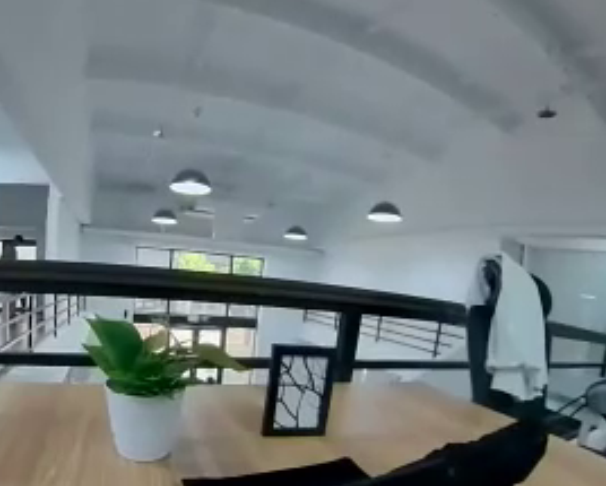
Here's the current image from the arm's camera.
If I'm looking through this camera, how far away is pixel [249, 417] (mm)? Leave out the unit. 541
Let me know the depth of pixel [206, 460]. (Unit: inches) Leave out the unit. 14.4
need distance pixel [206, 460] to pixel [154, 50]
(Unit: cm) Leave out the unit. 423.4
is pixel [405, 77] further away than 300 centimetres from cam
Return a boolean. True
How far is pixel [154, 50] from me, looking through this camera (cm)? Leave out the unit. 351.8
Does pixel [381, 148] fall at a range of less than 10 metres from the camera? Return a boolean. True
